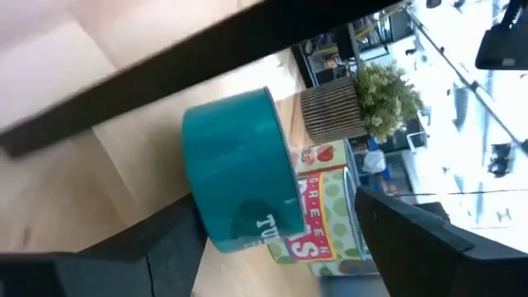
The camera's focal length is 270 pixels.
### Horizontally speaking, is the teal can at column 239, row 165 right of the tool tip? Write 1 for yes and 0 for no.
0

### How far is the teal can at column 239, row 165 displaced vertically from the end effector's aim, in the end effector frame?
Up 1.7 cm

